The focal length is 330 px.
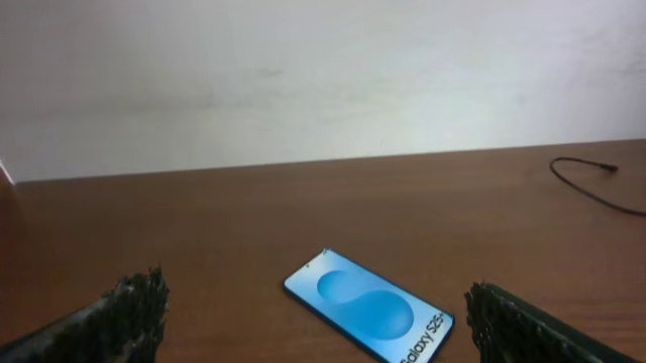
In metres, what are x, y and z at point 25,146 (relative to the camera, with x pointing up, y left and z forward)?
(0.066, 0.554, 0.603)

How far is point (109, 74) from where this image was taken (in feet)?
1.808

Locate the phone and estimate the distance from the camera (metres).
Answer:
(368, 318), 0.300 metres

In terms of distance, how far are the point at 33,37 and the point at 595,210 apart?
2.892ft

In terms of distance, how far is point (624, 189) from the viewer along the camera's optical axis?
48.9cm

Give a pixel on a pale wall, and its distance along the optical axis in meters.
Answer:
[323,82], 0.574 meters

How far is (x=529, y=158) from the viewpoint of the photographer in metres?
0.599

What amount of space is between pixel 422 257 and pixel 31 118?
696 mm

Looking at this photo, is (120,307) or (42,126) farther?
(42,126)

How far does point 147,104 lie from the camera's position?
577 millimetres

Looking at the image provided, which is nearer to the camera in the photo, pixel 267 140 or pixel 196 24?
pixel 196 24

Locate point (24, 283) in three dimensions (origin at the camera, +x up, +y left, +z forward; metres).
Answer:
(-0.118, 0.348, 0.377)

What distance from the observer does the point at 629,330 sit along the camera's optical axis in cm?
28.3

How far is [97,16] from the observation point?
1.676ft

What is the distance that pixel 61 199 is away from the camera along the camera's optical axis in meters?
0.560

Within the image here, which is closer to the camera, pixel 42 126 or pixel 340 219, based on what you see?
pixel 340 219

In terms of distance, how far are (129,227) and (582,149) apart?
803mm

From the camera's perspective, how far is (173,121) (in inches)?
23.37
